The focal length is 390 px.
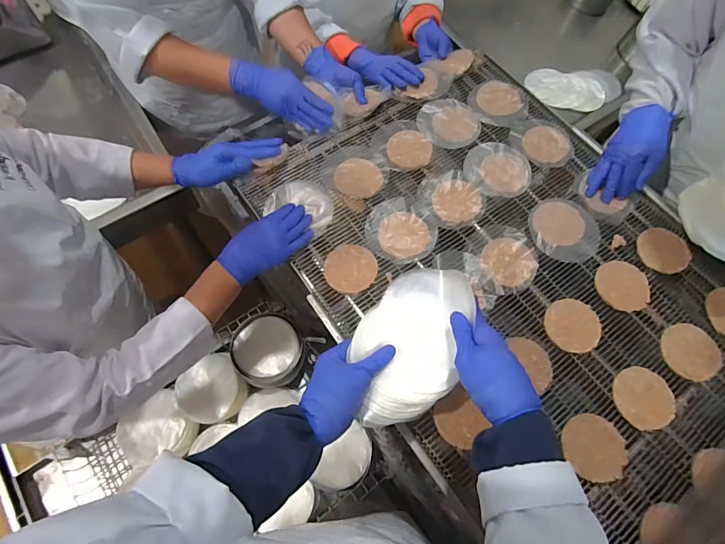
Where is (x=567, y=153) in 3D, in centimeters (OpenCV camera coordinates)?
(38.9, -22.5, 74.6)

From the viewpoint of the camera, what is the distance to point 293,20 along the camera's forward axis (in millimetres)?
810

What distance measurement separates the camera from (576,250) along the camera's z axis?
0.678 m

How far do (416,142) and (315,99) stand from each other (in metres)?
0.206

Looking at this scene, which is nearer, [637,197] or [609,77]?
[637,197]

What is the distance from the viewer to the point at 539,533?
0.322 m

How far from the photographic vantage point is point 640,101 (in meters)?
0.696

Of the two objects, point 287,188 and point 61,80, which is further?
point 61,80

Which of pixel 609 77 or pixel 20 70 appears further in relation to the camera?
pixel 609 77

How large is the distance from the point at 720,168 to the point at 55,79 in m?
1.490

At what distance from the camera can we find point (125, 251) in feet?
4.992

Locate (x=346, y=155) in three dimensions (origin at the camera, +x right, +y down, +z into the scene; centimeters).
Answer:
(-2.9, -21.6, 72.9)

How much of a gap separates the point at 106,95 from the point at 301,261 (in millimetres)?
842

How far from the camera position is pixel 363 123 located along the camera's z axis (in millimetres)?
778

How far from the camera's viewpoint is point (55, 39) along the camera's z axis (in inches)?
41.91

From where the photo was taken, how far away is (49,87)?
3.362 ft

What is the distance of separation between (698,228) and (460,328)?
0.446m

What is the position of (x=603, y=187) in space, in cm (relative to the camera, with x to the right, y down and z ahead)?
(43.1, -15.2, 70.1)

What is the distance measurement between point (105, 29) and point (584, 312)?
90.3 centimetres

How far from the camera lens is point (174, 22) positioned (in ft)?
2.476

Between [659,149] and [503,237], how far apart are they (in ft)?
0.952

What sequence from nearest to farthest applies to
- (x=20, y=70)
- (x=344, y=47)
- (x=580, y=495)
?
(x=580, y=495) → (x=344, y=47) → (x=20, y=70)

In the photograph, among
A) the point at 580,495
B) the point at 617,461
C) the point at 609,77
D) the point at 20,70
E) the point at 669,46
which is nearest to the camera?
the point at 580,495
